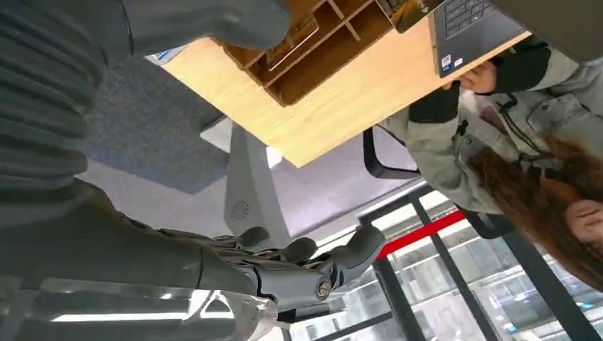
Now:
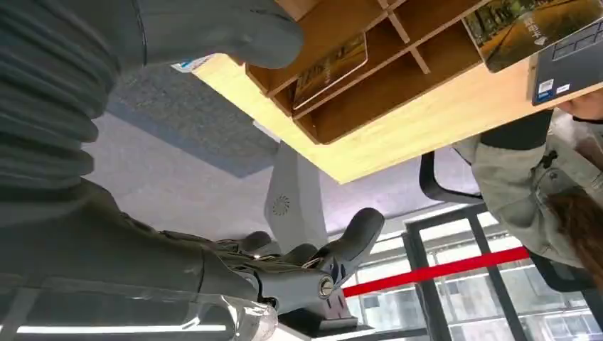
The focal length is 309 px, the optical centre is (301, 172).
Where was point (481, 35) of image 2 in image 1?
[389, 9]
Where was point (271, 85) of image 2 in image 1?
[245, 61]
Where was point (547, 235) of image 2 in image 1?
[473, 191]
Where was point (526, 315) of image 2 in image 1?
[473, 284]
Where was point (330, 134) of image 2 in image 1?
[292, 97]
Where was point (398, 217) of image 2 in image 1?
[351, 212]
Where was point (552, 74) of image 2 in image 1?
[448, 52]
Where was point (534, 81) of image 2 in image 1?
[437, 58]
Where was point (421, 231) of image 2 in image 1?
[373, 223]
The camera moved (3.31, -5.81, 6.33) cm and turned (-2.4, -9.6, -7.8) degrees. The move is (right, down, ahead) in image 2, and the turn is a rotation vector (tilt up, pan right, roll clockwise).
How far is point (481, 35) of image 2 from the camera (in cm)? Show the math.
Same point in image 1: (389, 9)
Lens distortion: small
Corrected for the turn = (389, 9) rotated by (2.4, 9.6, 7.8) degrees = (476, -2)
Disparity in y = -2 - 35 = -37 px
Pixels from centre = -2 - 172 = -174 px
Depth = (focal length · move down - pixels from centre · move ahead) / disparity = (309 · (-5.81) - (-174) · 6.33) / (-37) = (-1795.29 - (-1101.42)) / (-37) = -693.87 / (-37) = 18.8 cm
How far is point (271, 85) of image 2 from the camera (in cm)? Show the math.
Same point in image 1: (245, 61)
Lens distortion: small
Corrected for the turn = (245, 61) rotated by (2.4, 9.6, 7.8) degrees = (313, 44)
Disparity in x = 313 - 271 = 42 px
Pixels from centre = 313 - 301 = 12 px
Depth = (focal length · move right - pixels from centre · move ahead) / disparity = (309 · 3.31 - 12 · 6.33) / 42 = (1022.79 - 75.96) / 42 = 946.83 / 42 = 22.5 cm
